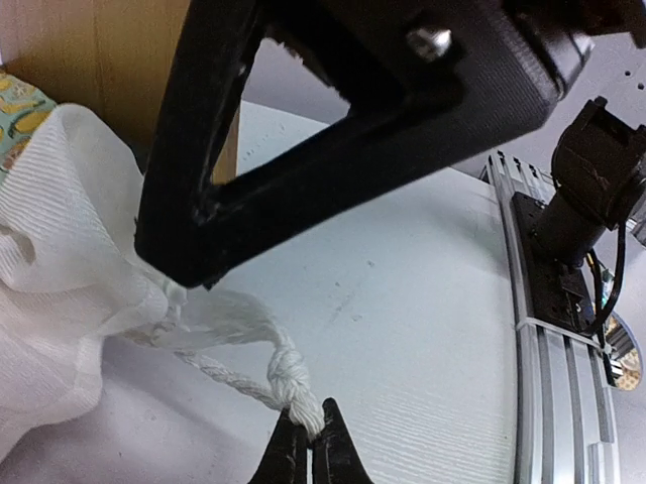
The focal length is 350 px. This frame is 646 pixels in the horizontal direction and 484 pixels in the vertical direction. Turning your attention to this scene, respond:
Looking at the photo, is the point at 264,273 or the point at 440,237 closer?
the point at 264,273

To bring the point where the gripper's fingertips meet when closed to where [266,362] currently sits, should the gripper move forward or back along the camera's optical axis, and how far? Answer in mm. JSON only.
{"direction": "forward", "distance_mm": 93}

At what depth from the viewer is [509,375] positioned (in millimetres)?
203

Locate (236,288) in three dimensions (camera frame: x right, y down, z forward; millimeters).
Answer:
(-52, 34, 223)

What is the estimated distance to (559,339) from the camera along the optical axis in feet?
0.719

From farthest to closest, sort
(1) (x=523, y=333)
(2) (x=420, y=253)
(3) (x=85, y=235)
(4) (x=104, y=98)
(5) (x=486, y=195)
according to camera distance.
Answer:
(5) (x=486, y=195) → (2) (x=420, y=253) → (1) (x=523, y=333) → (4) (x=104, y=98) → (3) (x=85, y=235)

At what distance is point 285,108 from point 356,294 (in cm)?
35.3

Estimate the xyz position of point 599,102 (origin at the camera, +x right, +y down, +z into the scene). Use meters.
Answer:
(0.227, -0.108, 0.195)

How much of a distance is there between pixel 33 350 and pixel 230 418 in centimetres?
11.1

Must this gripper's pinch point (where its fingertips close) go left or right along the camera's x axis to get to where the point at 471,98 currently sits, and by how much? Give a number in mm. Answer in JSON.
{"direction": "right", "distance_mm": 25}

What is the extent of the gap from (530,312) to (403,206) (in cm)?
15.6

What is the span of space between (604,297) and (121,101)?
425 millimetres

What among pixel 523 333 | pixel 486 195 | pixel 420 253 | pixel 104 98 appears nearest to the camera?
pixel 104 98

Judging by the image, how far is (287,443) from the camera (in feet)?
0.225

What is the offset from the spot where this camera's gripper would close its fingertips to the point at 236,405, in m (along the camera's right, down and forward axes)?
(-0.040, 0.037, 0.072)

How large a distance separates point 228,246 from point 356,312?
178 mm

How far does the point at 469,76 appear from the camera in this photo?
0.149 feet

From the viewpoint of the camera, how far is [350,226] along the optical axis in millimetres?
292

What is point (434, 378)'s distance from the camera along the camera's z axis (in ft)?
0.644

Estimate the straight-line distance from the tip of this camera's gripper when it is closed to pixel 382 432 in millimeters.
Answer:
98

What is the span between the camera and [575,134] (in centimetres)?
21.3

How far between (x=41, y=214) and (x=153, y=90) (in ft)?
0.439

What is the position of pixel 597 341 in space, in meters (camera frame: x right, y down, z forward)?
(0.240, 0.089, 0.215)

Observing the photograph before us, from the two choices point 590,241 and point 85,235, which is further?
point 590,241

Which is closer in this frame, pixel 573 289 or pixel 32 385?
pixel 32 385

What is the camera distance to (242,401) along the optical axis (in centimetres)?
16.7

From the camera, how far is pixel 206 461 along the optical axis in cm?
13.9
